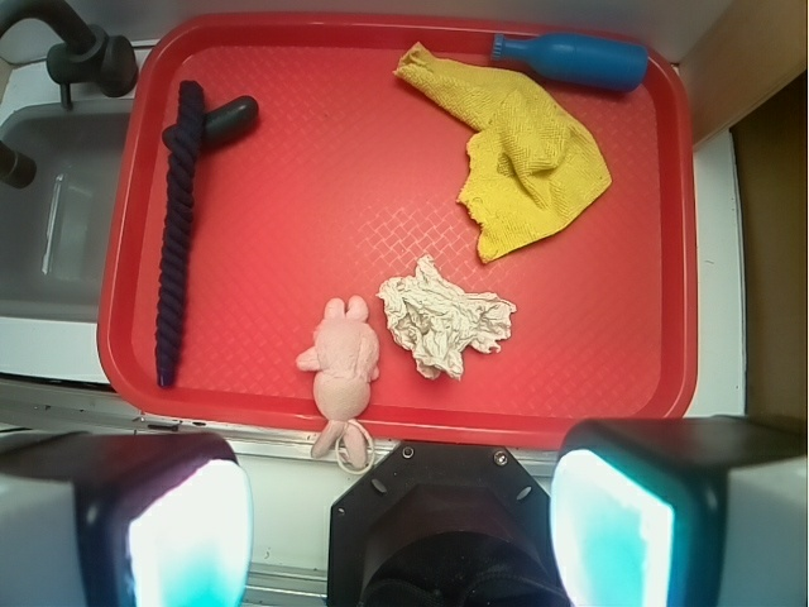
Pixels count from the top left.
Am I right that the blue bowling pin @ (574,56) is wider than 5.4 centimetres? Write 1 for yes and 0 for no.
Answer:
0
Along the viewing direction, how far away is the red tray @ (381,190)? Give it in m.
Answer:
About 0.303 metres.
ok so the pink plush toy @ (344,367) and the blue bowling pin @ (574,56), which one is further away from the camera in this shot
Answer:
The blue bowling pin.
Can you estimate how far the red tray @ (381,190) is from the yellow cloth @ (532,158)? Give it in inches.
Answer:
About 4.3 inches.
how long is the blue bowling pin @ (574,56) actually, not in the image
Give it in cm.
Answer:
About 11.5 centimetres.
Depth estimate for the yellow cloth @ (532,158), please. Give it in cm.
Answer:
About 28.4 centimetres.
